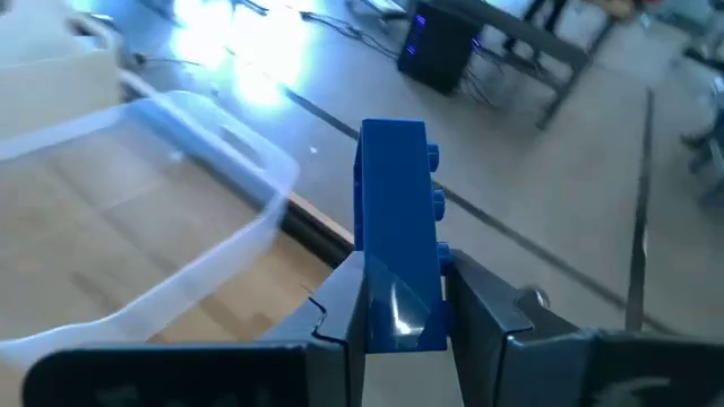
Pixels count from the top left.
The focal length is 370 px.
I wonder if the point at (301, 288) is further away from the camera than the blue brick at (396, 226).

Yes.

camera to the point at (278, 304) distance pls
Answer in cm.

It's 28.8 centimetres away.

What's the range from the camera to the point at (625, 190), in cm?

Depth: 236.9 centimetres.

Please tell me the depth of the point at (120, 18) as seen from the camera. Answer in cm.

The point at (120, 18) sits about 229.0 centimetres away.

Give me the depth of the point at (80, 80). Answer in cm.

32.0 centimetres from the camera.

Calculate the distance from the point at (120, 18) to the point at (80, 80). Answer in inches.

Estimated: 102.3 inches.

